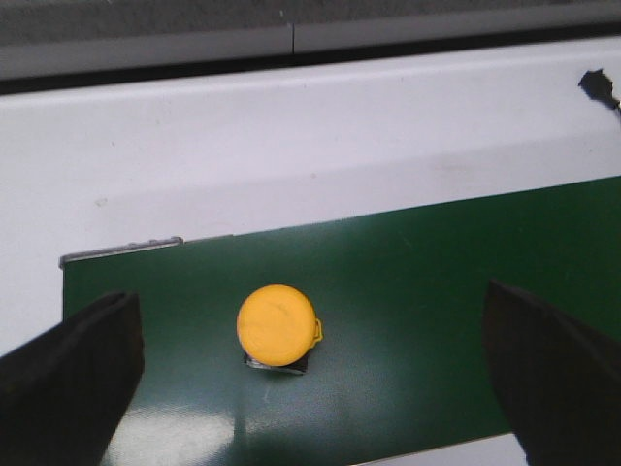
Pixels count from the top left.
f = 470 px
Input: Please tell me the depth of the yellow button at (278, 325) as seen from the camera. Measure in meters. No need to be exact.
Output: About 0.24 m.
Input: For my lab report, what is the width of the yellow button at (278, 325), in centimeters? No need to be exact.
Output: Best guess: 4 cm.
